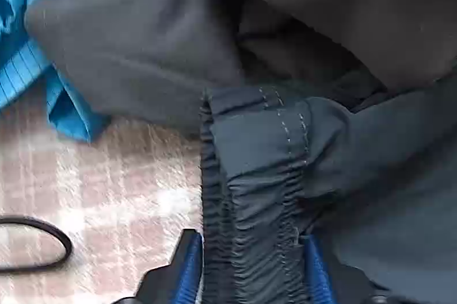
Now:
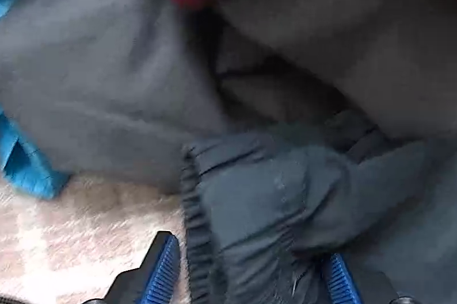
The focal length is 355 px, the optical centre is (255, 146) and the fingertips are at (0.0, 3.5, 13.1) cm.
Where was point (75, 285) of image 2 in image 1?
[102, 221]
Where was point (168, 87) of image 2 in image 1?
[194, 44]
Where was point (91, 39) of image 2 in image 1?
[129, 3]
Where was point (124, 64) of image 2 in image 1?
[155, 24]
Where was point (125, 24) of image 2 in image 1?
out of view
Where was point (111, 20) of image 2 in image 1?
out of view
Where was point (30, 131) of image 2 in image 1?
[74, 79]
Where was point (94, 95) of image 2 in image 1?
[129, 49]
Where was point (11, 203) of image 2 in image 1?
[53, 147]
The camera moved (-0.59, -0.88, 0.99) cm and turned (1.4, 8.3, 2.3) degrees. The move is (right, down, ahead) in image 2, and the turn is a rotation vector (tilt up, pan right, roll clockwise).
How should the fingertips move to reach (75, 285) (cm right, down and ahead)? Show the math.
Match in image 1: (102, 221)
Lens distortion: too large to triangulate
Depth by eye ≈ 13.5 cm
Right of the camera ≈ -8.0 cm
Down from the camera ≈ 6.2 cm
Offset = (right, down, depth) - fingertips = (-8.0, 6.2, 13.5) - (0.0, 3.5, 13.1) = (-8.0, 2.7, 0.4) cm
Would the fingertips close on that exact spot? no
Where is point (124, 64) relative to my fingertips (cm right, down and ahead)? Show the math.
Match in image 1: (155, 24)
Lens distortion: too large to triangulate
Depth by eye ≈ 11.5 cm
Right of the camera ≈ -4.6 cm
Down from the camera ≈ -2.8 cm
Offset = (right, down, depth) - fingertips = (-4.6, -2.8, 11.5) - (0.0, 3.5, 13.1) = (-4.6, -6.3, -1.6) cm
Would the fingertips close on that exact spot? no
